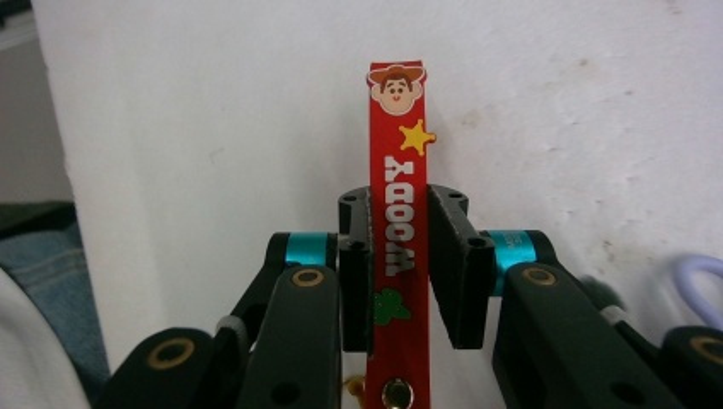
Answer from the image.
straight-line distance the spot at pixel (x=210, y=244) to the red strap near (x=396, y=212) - 0.079 m
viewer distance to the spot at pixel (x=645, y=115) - 0.140 m
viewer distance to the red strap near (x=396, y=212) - 0.099 m
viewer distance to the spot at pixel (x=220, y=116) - 0.156 m
